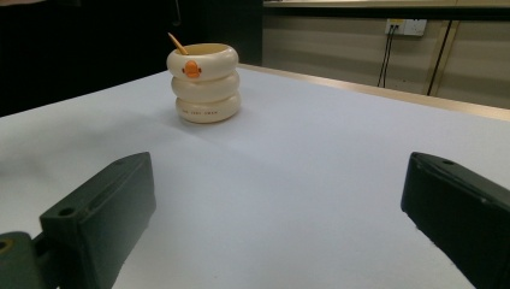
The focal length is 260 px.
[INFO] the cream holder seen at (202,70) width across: 9 cm.
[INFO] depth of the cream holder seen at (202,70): 34 cm.
